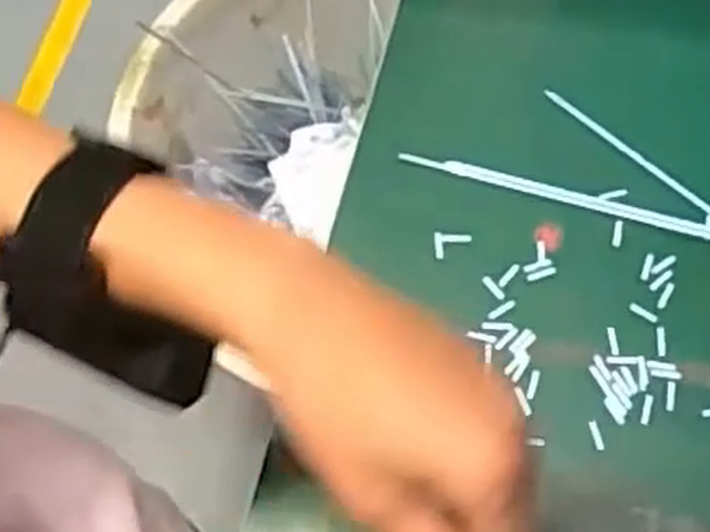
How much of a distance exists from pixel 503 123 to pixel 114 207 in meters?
0.287

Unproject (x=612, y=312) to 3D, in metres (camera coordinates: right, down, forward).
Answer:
(0.128, 0.023, 0.502)

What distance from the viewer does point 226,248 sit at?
12.46 inches

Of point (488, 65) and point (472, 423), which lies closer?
point (472, 423)

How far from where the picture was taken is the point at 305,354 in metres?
0.305

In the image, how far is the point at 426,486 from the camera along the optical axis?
0.985ft

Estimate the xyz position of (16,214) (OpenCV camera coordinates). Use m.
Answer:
(-0.098, -0.015, 0.319)

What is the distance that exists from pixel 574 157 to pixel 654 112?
5.3 cm

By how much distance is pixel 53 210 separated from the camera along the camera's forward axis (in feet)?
1.042

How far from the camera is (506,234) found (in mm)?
526

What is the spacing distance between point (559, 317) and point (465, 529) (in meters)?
0.217

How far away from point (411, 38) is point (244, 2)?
1.410 ft

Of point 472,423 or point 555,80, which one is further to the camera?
point 555,80

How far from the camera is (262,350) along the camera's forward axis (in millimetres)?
307

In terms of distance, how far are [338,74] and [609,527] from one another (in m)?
0.645

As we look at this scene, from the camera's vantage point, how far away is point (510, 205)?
1.753 feet

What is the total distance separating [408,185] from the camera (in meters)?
0.545

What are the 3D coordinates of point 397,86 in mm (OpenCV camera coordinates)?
(24, -98, 571)

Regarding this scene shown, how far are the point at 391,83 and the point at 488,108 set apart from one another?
0.056 m

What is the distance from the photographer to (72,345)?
37.1cm
